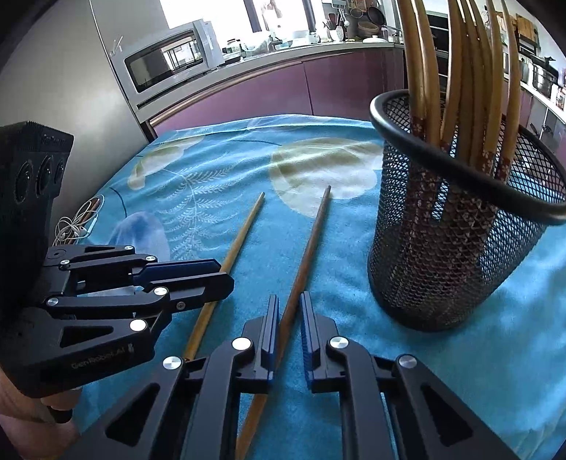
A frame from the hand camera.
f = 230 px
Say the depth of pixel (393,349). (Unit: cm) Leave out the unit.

9.5

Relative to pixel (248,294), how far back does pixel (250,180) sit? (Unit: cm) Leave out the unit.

8.2

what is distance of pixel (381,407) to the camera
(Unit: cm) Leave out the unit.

4.3

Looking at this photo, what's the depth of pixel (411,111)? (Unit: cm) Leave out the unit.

8.0

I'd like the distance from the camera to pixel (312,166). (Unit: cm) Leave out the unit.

21.2

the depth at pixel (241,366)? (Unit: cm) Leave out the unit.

6.8

